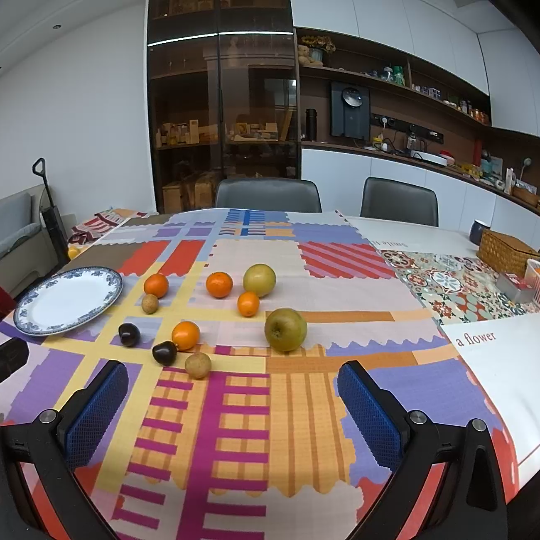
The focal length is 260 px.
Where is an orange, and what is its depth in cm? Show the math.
Location: (185, 335)
Endpoints: (174, 343), (198, 327)
Size in the image = sqrt((198 - 174)^2 + (343 - 327)^2) = 29 px
Physical size: about 3.3 cm
Distance from the camera = focal length * physical size / size in the image = 260 * 3.3 / 29 = 29.6 cm
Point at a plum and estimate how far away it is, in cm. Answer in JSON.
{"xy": [165, 352], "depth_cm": 26.7}
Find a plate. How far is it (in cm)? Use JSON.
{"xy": [21, 318], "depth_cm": 32.0}
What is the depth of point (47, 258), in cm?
184.8
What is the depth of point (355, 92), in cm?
114.8
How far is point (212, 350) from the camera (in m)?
0.295
